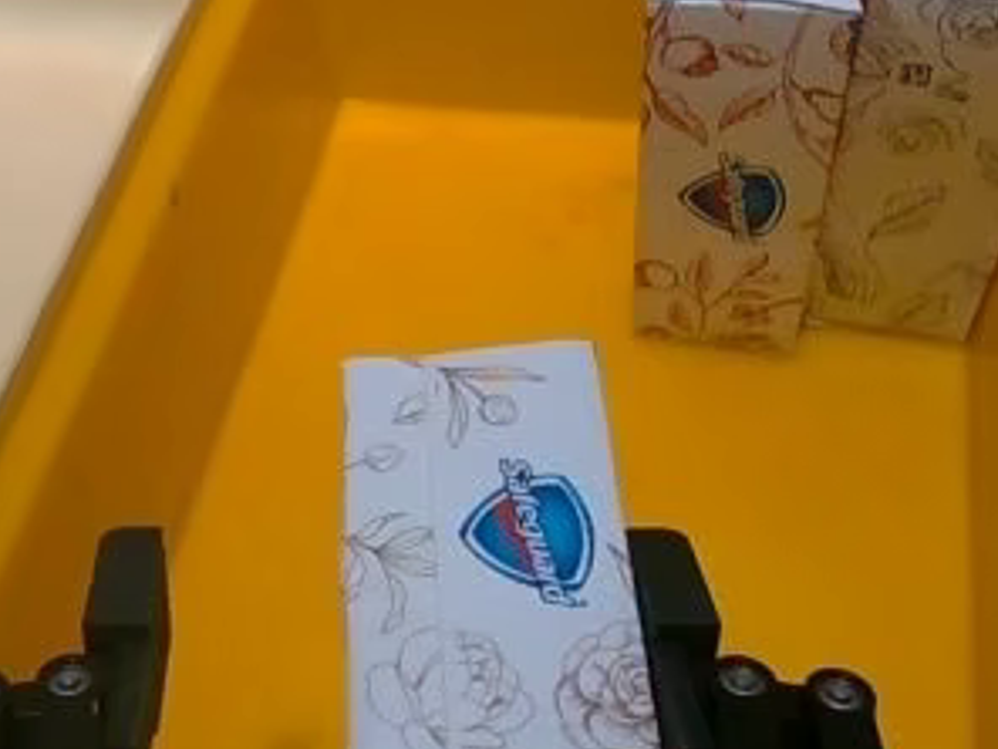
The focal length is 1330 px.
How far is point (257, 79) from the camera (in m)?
0.303
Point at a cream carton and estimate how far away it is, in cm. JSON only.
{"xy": [487, 585], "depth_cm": 15.6}
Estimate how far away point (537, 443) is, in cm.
16.5
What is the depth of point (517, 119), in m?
0.348
